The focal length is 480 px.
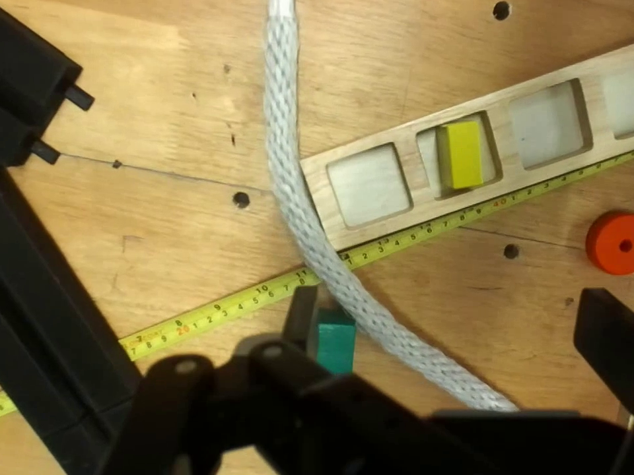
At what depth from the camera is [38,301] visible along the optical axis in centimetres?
27.3

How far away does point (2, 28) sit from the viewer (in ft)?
0.827

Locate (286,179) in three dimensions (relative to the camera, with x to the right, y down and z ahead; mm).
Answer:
(-16, -30, 254)

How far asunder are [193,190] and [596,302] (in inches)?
8.19

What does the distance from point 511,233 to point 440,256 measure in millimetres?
43

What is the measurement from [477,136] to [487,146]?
0.086ft

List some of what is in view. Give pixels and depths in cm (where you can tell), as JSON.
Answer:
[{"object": "yellow block", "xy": [463, 156], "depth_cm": 23.5}, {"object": "white rope", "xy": [308, 211]}]

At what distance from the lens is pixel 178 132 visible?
269 millimetres

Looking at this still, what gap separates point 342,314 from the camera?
10.92 inches

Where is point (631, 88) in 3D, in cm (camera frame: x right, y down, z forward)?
(16.9, -8.0, 24.8)

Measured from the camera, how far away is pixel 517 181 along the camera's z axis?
9.93 inches

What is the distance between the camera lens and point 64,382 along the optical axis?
0.290 m

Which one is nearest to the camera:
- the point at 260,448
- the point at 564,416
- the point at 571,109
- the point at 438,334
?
the point at 564,416

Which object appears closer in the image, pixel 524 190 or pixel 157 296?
pixel 524 190

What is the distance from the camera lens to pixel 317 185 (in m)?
0.258

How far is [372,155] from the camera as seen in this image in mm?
261

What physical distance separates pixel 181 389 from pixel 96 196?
8.11 inches

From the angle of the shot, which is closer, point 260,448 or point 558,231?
point 260,448
